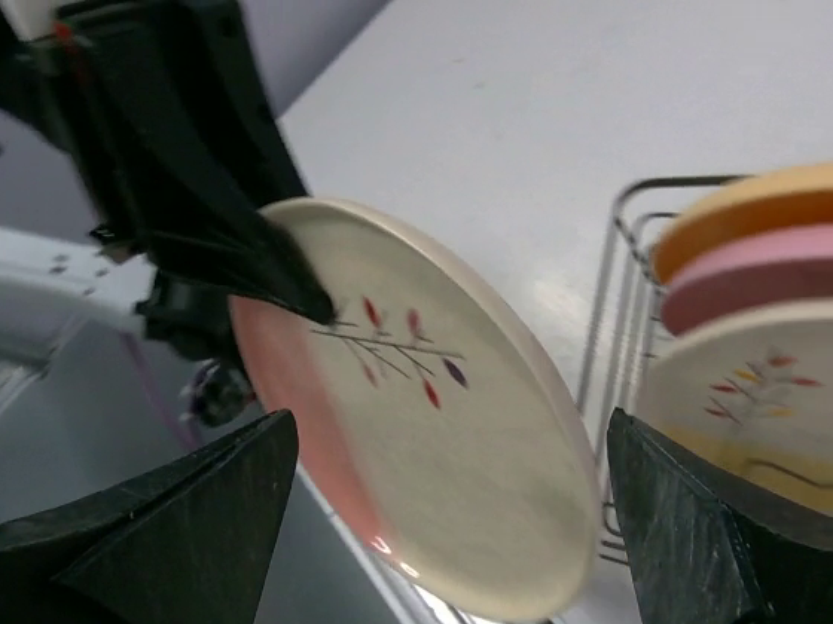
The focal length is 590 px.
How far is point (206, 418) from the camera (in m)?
0.620
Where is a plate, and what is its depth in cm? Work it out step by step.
Position in the image: (446, 446)
Edge pixels: (271, 206), (568, 602)
Span in pixels = √((568 − 271)² + (602 − 206)²) = 495 px
Real span ≈ 19.2 cm
Depth = focal length × real span / span in pixels = 590 × 19.2 / 495 = 22.9 cm
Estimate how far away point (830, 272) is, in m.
0.254
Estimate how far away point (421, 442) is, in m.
0.254
